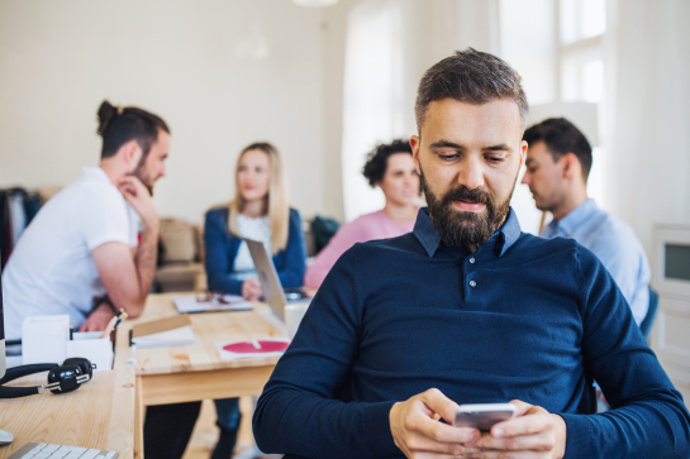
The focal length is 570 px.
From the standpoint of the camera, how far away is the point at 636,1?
9.20ft

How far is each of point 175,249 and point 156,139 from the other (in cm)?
342

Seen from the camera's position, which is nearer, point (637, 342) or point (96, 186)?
point (637, 342)

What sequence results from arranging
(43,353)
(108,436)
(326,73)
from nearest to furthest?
(108,436) → (43,353) → (326,73)

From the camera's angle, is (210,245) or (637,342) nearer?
(637,342)

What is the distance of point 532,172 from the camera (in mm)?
2146

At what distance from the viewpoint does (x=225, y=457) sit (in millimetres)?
2499

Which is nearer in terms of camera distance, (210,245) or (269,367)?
(269,367)

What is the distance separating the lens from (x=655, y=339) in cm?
274

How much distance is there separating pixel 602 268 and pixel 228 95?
237 inches

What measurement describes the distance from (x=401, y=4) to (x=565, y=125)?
2989 millimetres

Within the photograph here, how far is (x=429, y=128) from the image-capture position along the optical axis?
1.15 metres

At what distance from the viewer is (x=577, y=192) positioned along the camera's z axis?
2121mm

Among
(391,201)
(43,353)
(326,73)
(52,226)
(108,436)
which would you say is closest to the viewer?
(108,436)

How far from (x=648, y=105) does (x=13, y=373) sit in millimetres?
2931

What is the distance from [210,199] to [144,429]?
4.90 meters

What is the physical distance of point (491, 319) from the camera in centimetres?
106

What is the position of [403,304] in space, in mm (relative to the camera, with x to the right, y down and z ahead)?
(114, 146, 1108)

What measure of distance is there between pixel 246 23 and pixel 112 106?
482 cm

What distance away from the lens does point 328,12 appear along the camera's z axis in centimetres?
673

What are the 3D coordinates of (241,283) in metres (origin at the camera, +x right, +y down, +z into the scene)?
(-0.48, 0.25, 2.62)

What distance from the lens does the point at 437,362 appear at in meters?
1.04

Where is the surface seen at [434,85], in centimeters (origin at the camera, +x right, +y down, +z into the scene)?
(18, -29, 115)
